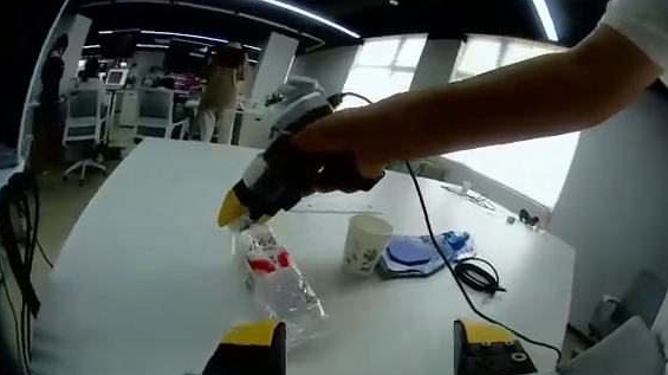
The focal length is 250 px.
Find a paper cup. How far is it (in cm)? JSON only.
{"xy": [365, 244], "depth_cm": 35.9}
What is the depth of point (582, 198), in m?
1.69
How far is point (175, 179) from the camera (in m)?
0.45
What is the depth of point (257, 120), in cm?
280.7
